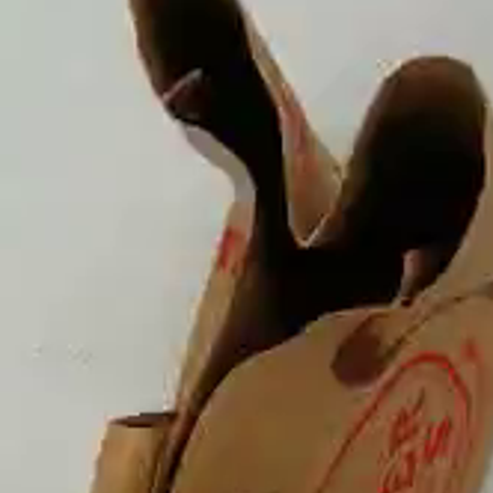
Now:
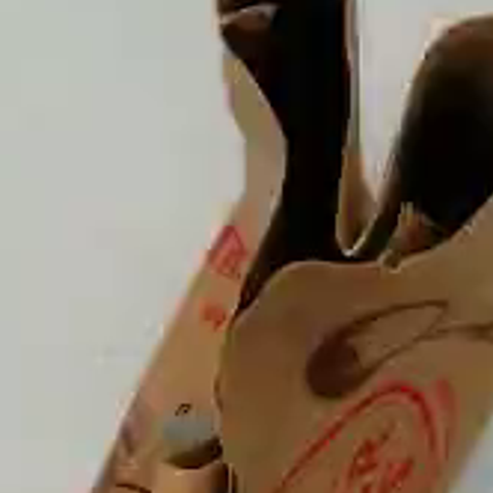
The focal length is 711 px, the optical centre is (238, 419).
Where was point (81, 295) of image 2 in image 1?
[10, 283]
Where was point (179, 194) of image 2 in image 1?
[121, 164]
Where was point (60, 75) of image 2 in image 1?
out of view
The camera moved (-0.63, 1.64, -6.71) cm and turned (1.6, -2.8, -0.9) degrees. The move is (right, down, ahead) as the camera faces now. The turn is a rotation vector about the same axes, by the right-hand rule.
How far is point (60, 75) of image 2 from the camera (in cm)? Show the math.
In image 1: out of view, so can't triangulate
Depth ~ 51.5 cm
